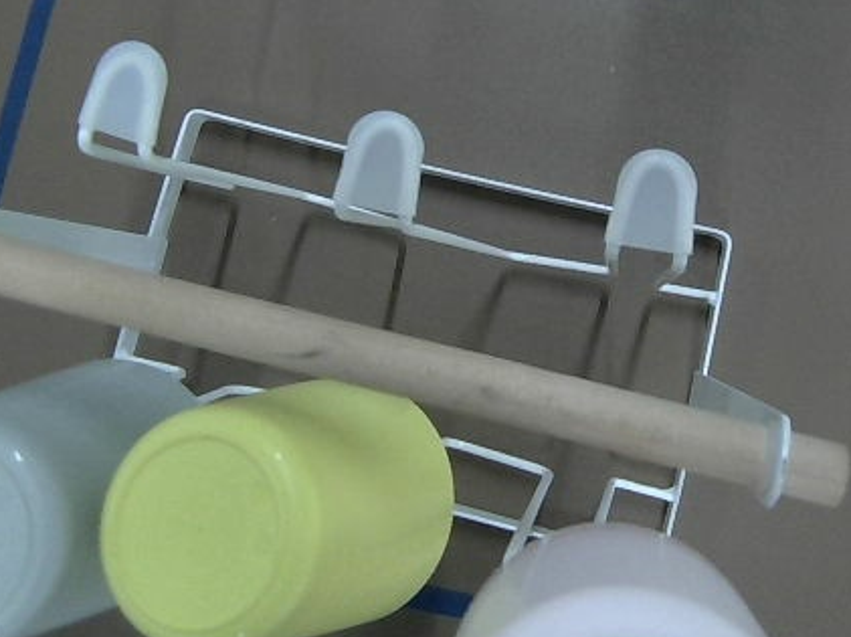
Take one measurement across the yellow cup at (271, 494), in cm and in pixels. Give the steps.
True size ≈ 6.0 cm
Endpoints: (248, 397), (305, 635)
Size in pixels = √((305 − 248)² + (635 − 397)²) = 245 px
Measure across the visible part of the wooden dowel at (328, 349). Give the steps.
True size ≈ 1.2 cm
Endpoints: (322, 376), (336, 321)
Size in pixels = √((336 − 322)² + (376 − 321)²) = 57 px
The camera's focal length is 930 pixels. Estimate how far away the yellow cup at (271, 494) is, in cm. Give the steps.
Distance = focal length × true size / size in pixels = 930 × 6.0 / 245 = 22.8 cm
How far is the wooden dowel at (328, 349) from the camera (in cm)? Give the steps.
Distance = focal length × true size / size in pixels = 930 × 1.2 / 57 = 19.6 cm
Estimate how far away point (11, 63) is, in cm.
40.3
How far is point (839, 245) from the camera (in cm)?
37.8
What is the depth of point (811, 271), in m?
0.377
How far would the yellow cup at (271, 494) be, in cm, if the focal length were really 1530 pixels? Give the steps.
Distance = focal length × true size / size in pixels = 1530 × 6.0 / 245 = 37.5 cm
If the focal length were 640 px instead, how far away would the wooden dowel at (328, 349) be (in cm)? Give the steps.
Distance = focal length × true size / size in pixels = 640 × 1.2 / 57 = 13.5 cm
